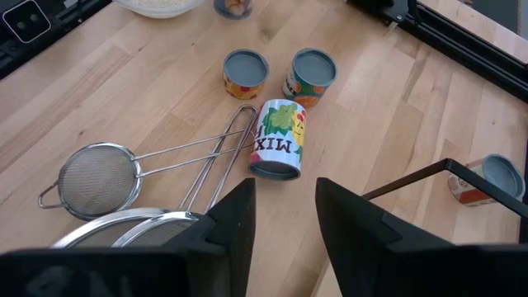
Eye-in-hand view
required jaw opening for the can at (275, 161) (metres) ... 0.057
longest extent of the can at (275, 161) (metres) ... 0.103
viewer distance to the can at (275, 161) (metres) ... 0.294
